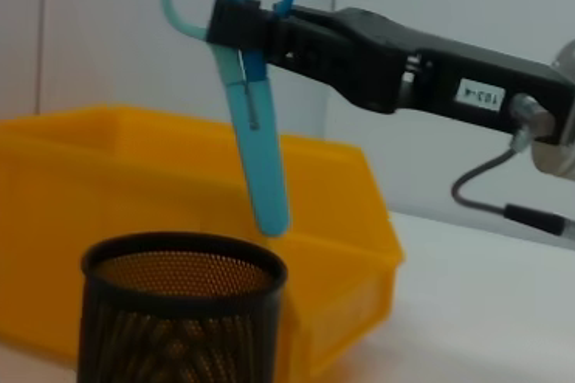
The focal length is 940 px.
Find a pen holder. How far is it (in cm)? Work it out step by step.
Pixel: (183, 351)
Edges: (79, 346), (274, 357)
Span in the image = sqrt((274 - 79)**2 + (357 - 346)**2) = 195 px
True span ~ 7.5 cm
Depth = focal length * true span / span in the image = 940 * 7.5 / 195 = 36.2 cm
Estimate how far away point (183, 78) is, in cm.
71.4
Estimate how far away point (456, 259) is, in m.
0.770
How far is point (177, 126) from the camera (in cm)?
61.3
